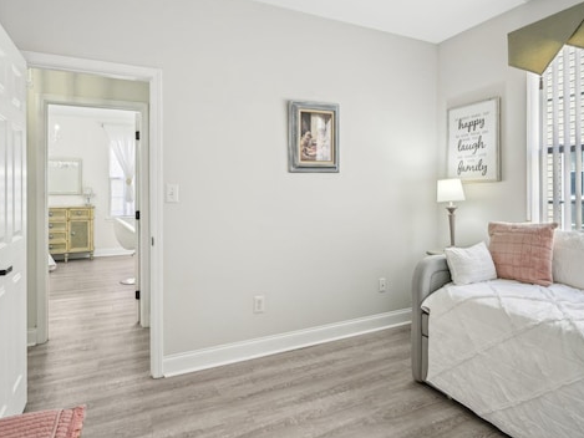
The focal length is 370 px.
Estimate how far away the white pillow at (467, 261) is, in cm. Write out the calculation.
Edges: (448, 268), (492, 259)
Real span: about 28.7 cm
Span in the image = sqrt((492 - 448)^2 + (268 - 259)^2) = 45 px
Distance = focal length * real span / span in the image = 370 * 28.7 / 45 = 236.0 cm
